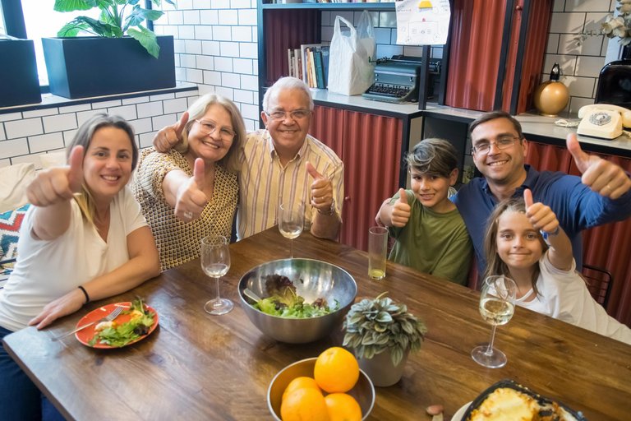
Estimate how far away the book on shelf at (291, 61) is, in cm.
342.2
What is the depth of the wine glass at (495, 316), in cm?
122.3
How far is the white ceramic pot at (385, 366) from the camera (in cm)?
112.3
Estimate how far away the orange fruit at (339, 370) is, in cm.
102.8
